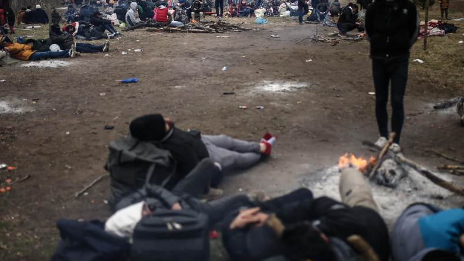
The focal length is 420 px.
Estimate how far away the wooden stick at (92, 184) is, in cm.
389.9
